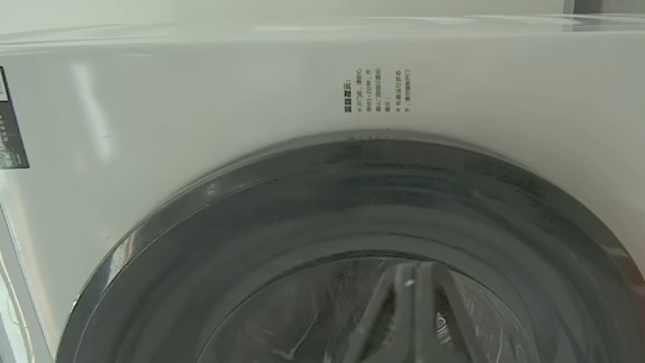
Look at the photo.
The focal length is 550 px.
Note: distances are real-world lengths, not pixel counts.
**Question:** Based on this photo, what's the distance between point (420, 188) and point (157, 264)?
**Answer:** Approximately 7.7 in

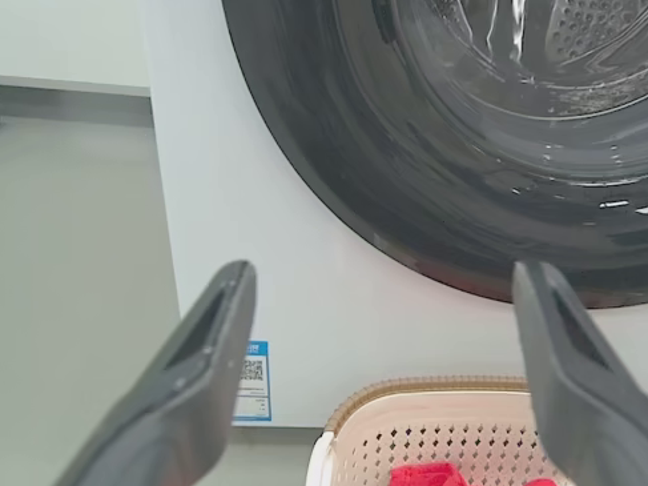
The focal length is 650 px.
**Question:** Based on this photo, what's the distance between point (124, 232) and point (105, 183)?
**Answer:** Approximately 6.7 in

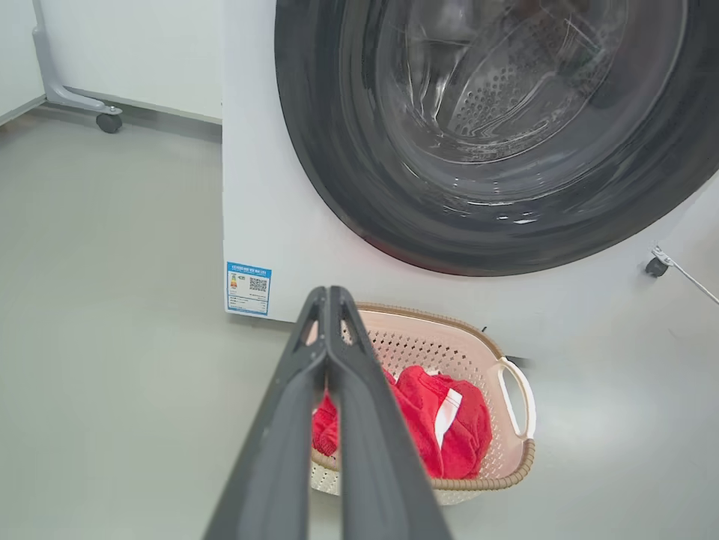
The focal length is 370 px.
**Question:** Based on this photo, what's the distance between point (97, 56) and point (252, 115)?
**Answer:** Approximately 42.1 in

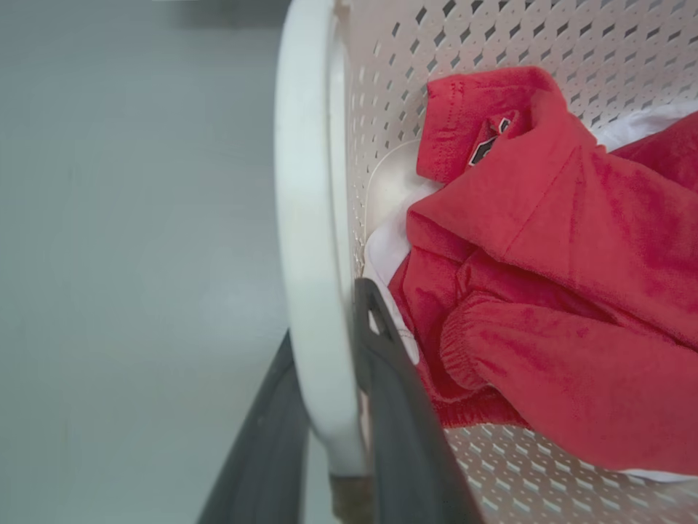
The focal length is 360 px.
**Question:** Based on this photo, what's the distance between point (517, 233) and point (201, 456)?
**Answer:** Approximately 8.7 in

